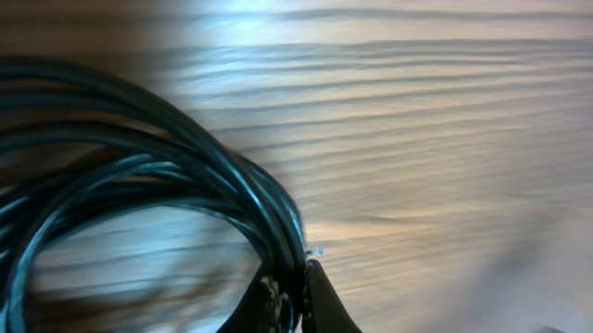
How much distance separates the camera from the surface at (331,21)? ~10.4 cm.
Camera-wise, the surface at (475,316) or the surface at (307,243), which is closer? The surface at (307,243).
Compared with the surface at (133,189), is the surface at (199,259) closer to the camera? Nope.
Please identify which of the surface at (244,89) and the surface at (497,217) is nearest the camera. The surface at (244,89).
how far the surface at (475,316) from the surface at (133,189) ~30.3 cm.
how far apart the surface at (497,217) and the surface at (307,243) ~15.2 cm.
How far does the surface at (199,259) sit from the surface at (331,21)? ~10.4 cm.
